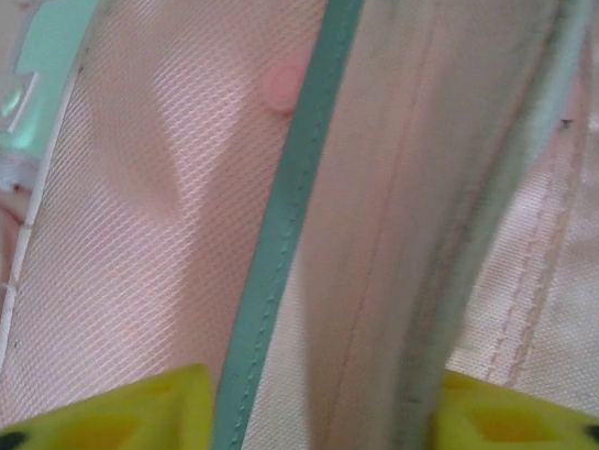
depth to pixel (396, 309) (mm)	83
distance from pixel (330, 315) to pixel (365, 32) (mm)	65
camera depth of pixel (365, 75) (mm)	98
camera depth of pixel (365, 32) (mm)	99
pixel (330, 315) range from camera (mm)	97
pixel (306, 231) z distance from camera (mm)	98
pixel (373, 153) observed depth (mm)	96
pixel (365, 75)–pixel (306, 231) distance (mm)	38
